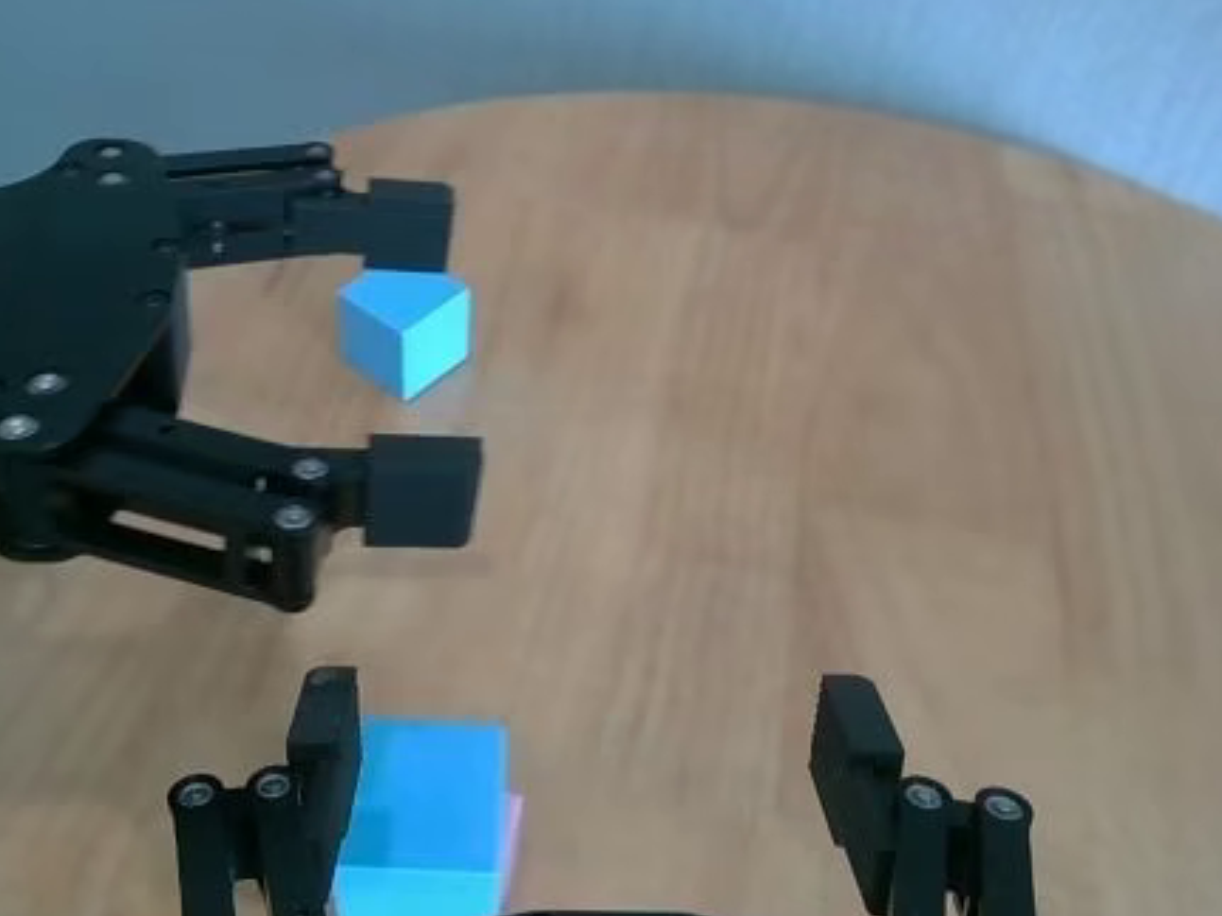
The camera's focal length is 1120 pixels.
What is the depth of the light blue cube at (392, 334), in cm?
35.9
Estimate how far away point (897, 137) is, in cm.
50.0
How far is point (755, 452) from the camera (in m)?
0.357
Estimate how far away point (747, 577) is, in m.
0.321
